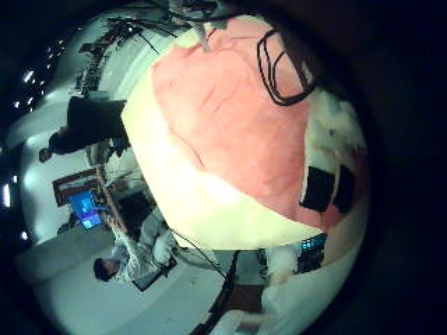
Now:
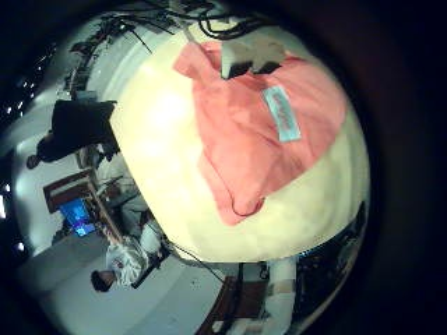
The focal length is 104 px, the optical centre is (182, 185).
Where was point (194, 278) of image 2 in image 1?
[195, 278]
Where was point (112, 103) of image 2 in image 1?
[123, 102]
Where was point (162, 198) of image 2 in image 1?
[164, 182]
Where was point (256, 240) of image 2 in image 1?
[251, 222]
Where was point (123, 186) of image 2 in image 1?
[131, 181]
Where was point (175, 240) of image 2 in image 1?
[175, 228]
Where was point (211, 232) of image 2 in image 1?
[207, 213]
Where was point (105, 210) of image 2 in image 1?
[112, 201]
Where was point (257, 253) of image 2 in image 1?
[254, 238]
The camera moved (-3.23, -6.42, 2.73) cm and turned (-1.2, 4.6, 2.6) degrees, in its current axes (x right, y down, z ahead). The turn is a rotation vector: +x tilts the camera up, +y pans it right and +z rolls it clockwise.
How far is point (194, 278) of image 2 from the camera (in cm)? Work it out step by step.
In image 1: (195, 278)
Lens distortion: too large to triangulate
Depth ≈ 144.6 cm
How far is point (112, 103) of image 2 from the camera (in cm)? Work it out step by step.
In image 1: (123, 102)
Lens distortion: too large to triangulate
Depth ≈ 69.2 cm
